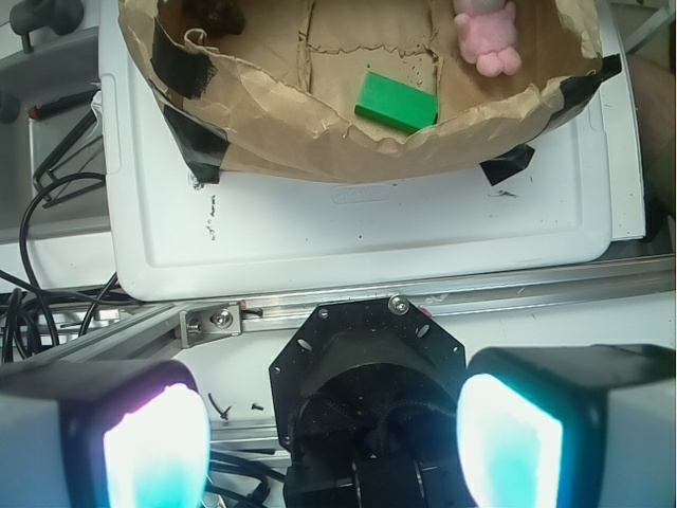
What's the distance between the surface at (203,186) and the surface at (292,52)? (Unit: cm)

12.5 centimeters

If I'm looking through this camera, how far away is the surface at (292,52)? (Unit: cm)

26.2 centimeters

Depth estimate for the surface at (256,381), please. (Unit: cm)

29.5 centimeters

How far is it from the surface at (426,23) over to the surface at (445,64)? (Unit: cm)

3.7 centimeters

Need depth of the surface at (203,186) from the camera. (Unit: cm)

27.5 centimeters

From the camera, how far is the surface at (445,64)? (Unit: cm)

25.8 centimeters

